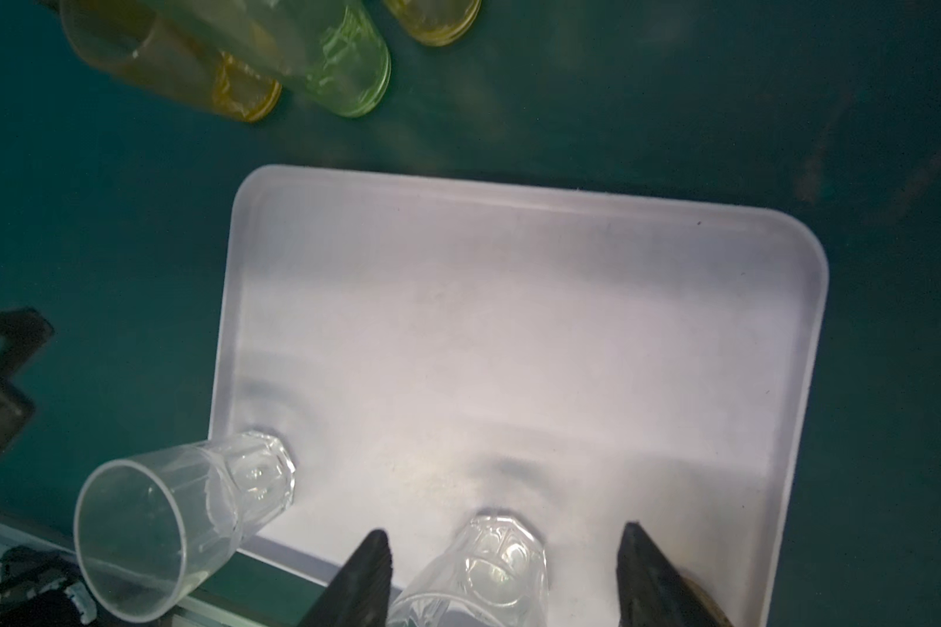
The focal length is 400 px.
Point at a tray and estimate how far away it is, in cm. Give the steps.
Position in the image: (541, 353)
Endpoints: (213, 400), (793, 461)
Size in pixels = sqrt((793 - 213)^2 + (461 - 400)^2) = 583 px
True size: about 38.7 cm
Depth = focal length * true size / size in pixels = 400 * 38.7 / 583 = 26.6 cm
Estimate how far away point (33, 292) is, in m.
0.37
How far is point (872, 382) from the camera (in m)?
0.21
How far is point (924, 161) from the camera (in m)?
0.20
